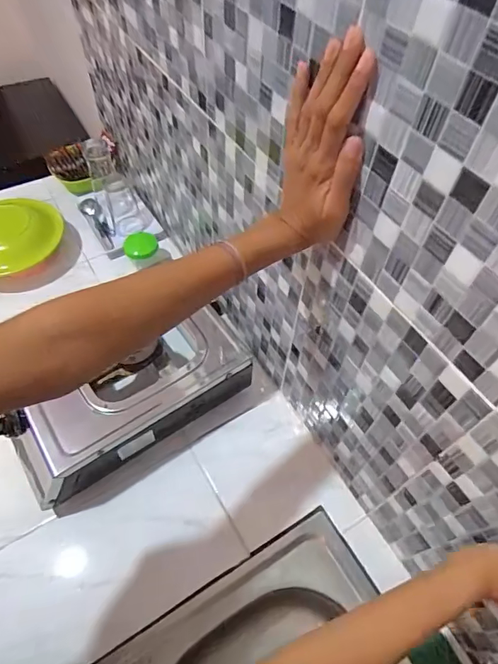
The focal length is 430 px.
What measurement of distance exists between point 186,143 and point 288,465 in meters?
0.549

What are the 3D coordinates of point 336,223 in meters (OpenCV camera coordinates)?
(0.083, -0.103, 0.405)

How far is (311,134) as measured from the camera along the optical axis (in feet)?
1.217

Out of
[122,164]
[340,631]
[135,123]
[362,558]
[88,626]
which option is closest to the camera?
[340,631]

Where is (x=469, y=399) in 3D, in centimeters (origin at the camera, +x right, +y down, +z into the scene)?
(19.0, 5.8, 36.7)

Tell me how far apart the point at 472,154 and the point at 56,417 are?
0.589 m

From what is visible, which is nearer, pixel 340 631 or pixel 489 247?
pixel 489 247

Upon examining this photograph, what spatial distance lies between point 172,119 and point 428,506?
66.3 cm

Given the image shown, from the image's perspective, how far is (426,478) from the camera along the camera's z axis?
18.94 inches

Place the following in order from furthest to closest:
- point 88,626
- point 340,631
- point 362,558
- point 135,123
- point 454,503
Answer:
1. point 135,123
2. point 362,558
3. point 88,626
4. point 454,503
5. point 340,631

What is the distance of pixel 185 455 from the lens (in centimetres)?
71.0

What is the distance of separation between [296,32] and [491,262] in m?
0.253

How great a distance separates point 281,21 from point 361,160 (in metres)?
0.144

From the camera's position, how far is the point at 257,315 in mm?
722

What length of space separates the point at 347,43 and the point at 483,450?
1.158 feet

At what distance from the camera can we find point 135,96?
0.783 m

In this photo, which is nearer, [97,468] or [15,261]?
[97,468]

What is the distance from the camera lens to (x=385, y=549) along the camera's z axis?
644 millimetres

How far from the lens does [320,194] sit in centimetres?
39.4

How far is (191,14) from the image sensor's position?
1.640 feet

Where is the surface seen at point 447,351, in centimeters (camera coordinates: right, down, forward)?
(17.2, 1.7, 37.0)

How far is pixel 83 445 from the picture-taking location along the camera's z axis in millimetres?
606

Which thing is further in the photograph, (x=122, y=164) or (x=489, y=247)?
(x=122, y=164)
